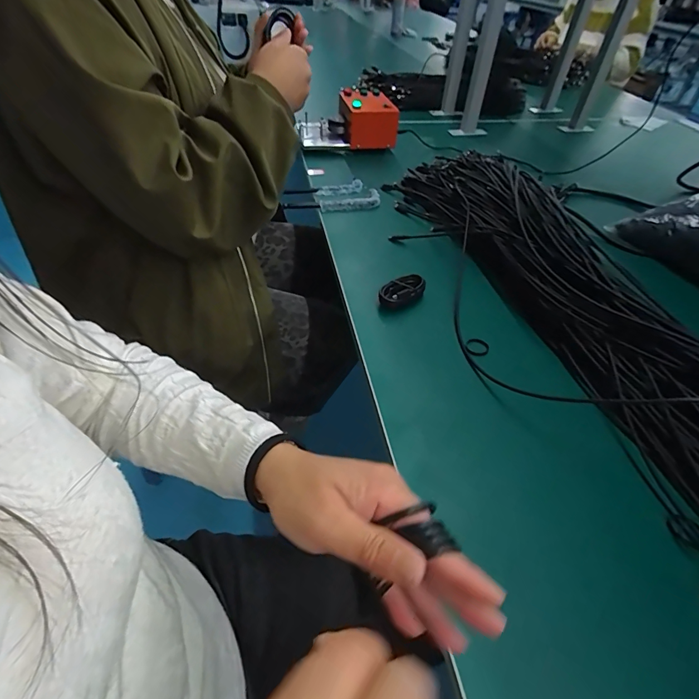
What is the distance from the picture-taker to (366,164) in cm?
83.6

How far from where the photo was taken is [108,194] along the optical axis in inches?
17.36

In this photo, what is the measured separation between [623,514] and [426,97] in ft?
4.002

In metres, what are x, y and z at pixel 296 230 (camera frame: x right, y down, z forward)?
(-0.118, -0.264, 0.859)

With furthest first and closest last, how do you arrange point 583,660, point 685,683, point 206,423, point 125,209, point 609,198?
point 609,198, point 125,209, point 583,660, point 685,683, point 206,423

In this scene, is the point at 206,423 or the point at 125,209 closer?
the point at 206,423

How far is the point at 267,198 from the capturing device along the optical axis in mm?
502

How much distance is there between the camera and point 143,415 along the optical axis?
0.292m

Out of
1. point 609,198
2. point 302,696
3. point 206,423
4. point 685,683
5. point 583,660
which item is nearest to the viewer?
point 302,696

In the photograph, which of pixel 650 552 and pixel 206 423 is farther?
pixel 650 552

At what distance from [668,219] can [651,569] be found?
0.528 metres

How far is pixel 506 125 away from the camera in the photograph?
41.87 inches

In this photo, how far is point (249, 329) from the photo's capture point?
62.4 centimetres

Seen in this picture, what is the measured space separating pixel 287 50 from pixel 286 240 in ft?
1.169

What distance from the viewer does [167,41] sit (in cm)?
46.3

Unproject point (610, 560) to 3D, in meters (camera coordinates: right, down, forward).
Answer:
(0.247, 0.200, 0.365)

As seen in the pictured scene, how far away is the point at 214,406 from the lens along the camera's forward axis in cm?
28.5

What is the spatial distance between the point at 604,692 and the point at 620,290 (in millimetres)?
398

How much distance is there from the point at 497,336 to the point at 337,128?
2.127ft

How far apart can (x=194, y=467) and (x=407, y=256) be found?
443 mm

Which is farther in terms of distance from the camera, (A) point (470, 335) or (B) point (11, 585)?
(A) point (470, 335)

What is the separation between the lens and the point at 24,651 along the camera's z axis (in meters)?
0.129

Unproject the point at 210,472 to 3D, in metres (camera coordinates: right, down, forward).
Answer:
(-0.096, 0.084, 0.268)
